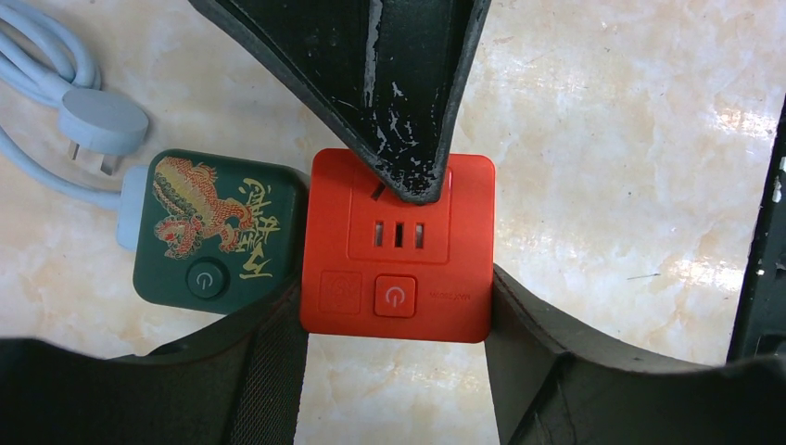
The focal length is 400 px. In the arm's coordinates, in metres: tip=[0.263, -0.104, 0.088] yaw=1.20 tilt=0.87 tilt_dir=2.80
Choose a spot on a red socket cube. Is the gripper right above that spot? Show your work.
Red socket cube: pixel (399, 245)
Going straight down, the gripper lands at: (399, 275)
Error right in the picture ≈ 0.000 m
Error up in the picture ≈ 0.013 m
Picture right, in the arm's axes = (cos(yaw), sin(yaw)) = (cos(1.20), sin(1.20)) = (0.362, 0.932)
Picture up, in the arm's axes = (-sin(yaw), cos(yaw)) = (-0.932, 0.362)
Move = error right × picture right + error up × picture up = 0.000 × (0.362, 0.932) + 0.013 × (-0.932, 0.362) = (-0.012, 0.005) m
Goal = tip + move = (0.263, -0.104) + (-0.012, 0.005) = (0.251, -0.099) m
Distance to move = √((-0.012)² + 0.005²) = 0.013 m
Lined up (within 0.02 m)? 0.013 < 0.02, so yes
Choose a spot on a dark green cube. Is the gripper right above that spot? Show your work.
Dark green cube: pixel (213, 233)
Going straight down, the gripper lands at: (399, 275)
Error right in the picture ≈ -0.067 m
Error up in the picture ≈ 0.016 m
Picture right, in the arm's axes = (cos(yaw), sin(yaw)) = (cos(1.20), sin(1.20)) = (0.362, 0.932)
Picture up, in the arm's axes = (-sin(yaw), cos(yaw)) = (-0.932, 0.362)
Move = error right × picture right + error up × picture up = -0.067 × (0.362, 0.932) + 0.016 × (-0.932, 0.362) = (-0.039, -0.057) m
Goal = tip + move = (0.263, -0.104) + (-0.039, -0.057) = (0.224, -0.161) m
Distance to move = √((-0.039)² + (-0.057)²) = 0.069 m
Lined up (within 0.02 m)? 0.069 ≥ 0.02, so no
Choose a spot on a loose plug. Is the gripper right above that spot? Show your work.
Loose plug: pixel (96, 121)
Going straight down, the gripper lands at: (399, 275)
Error right in the picture ≈ -0.150 m
Error up in the picture ≈ 0.068 m
Picture right, in the arm's axes = (cos(yaw), sin(yaw)) = (cos(1.20), sin(1.20)) = (0.362, 0.932)
Picture up, in the arm's axes = (-sin(yaw), cos(yaw)) = (-0.932, 0.362)
Move = error right × picture right + error up × picture up = -0.150 × (0.362, 0.932) + 0.068 × (-0.932, 0.362) = (-0.118, -0.115) m
Goal = tip + move = (0.263, -0.104) + (-0.118, -0.115) = (0.145, -0.219) m
Distance to move = √((-0.118)² + (-0.115)²) = 0.165 m
Lined up (within 0.02 m)? 0.165 ≥ 0.02, so no
